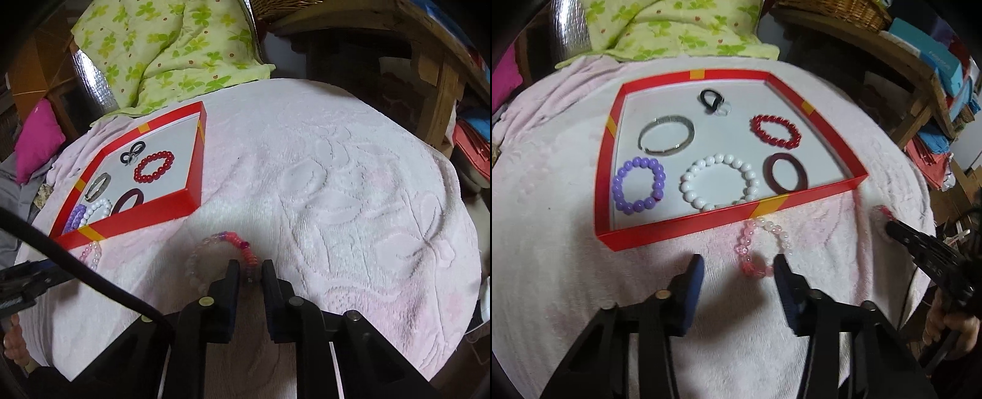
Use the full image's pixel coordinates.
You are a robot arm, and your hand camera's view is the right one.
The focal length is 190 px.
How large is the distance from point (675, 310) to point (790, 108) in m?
0.301

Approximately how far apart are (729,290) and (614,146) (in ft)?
0.596

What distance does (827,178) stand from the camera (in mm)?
193

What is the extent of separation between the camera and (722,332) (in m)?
0.109

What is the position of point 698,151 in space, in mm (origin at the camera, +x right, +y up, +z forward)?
(-38, 58, 178)

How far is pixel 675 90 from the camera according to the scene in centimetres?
24.0

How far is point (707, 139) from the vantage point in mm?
189

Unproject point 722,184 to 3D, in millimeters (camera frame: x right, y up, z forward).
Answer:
(-12, 23, 162)

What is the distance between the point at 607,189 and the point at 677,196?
64mm

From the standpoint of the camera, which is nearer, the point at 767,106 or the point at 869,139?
the point at 767,106

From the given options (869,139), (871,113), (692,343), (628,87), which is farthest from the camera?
(871,113)

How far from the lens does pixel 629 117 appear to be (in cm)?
19.6

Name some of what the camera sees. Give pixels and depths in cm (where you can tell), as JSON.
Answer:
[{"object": "red bead bracelet", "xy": [774, 131]}, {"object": "pale pink blanket", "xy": [553, 276]}, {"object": "pink beaded bracelet", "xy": [761, 243]}, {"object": "red tray", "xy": [689, 220], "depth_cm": 11.6}, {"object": "dark bangle", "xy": [786, 171]}, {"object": "metal bangle", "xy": [666, 135]}]

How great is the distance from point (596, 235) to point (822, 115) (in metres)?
0.375

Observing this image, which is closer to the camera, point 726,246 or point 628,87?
point 726,246

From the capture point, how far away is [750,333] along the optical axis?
0.112 meters

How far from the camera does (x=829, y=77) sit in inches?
26.41

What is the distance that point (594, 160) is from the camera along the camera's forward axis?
6.52 inches
